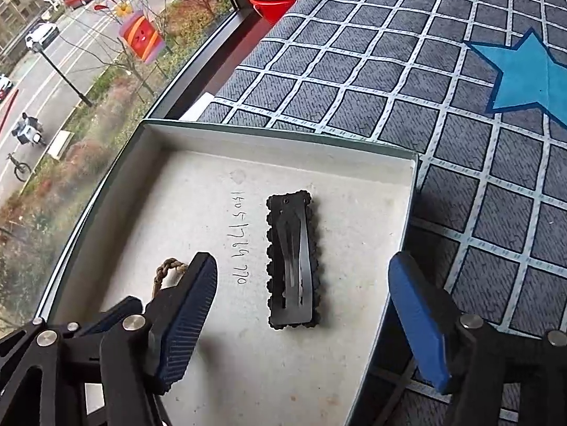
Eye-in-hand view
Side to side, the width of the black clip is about 0.027 meters.
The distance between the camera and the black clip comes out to 0.171 meters.
